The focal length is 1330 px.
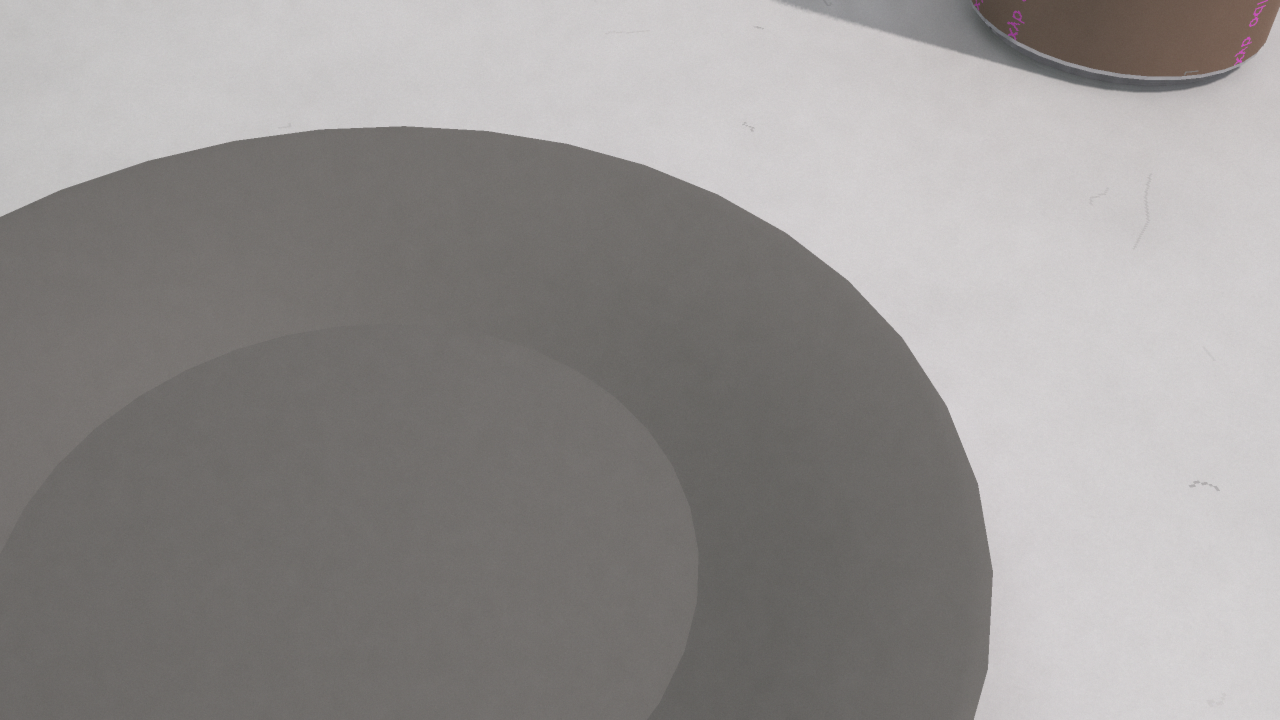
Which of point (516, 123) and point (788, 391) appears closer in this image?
point (788, 391)

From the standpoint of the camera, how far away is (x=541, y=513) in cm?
20.7

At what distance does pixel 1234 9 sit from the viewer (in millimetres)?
298

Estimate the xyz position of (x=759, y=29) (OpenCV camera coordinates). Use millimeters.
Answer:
(29, -81, 327)

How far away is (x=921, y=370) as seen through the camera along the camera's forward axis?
210 mm

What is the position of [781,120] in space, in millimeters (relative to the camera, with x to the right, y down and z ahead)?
(32, -54, 298)

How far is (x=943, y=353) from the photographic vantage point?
243mm

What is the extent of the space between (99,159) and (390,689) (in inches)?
5.99

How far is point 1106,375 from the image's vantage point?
9.44 inches

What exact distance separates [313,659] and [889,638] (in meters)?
0.080

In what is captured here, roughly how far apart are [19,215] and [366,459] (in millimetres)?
79

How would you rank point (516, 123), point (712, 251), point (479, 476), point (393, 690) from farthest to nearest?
point (516, 123), point (712, 251), point (479, 476), point (393, 690)

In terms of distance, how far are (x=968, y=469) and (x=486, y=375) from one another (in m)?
0.083

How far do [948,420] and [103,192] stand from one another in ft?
0.503

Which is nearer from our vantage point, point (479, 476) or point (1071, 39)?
point (479, 476)

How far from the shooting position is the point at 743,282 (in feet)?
0.757

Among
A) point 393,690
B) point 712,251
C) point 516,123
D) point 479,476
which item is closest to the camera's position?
point 393,690

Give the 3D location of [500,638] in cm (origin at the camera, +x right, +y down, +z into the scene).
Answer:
(-2.0, 4.0, 19.0)

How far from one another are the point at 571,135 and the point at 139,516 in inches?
5.09

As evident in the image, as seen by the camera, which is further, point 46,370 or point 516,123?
point 516,123

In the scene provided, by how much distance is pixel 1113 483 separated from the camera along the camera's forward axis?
221 millimetres

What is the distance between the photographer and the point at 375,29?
1.055 feet

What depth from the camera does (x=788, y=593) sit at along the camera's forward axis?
190mm
